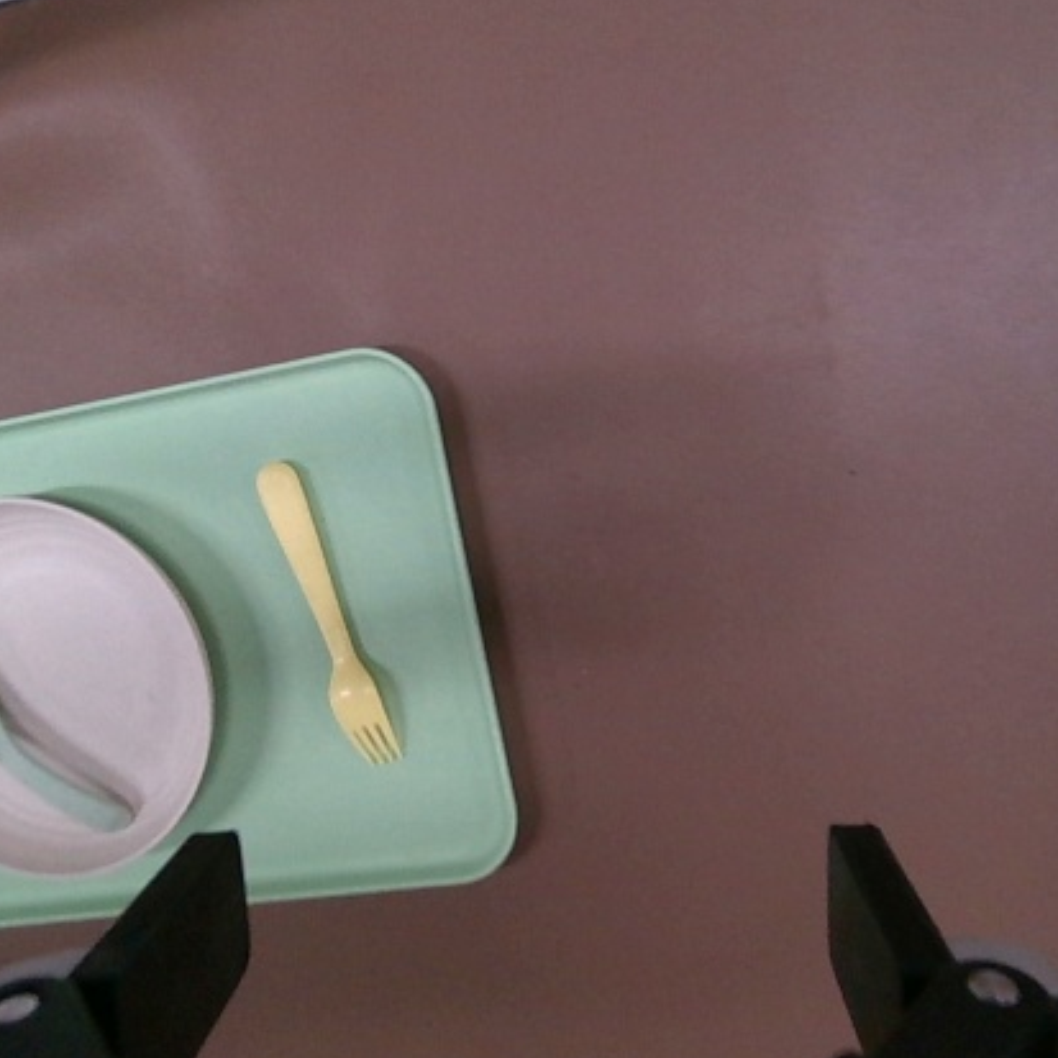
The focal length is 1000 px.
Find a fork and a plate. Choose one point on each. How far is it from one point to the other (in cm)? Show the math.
Fork: pixel (354, 695), depth ≈ 48.5 cm
Plate: pixel (24, 590), depth ≈ 50.6 cm
Difference across the image ≈ 18.3 cm
Depth difference = 50.6 − 48.5 = 2.1 cm
Total distance = √(difference across the image² + depth difference²) = √(18.3² + 2.1²) = 18.4 cm
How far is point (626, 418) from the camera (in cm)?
45.7
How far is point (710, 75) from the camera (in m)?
0.432
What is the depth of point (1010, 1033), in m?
0.096
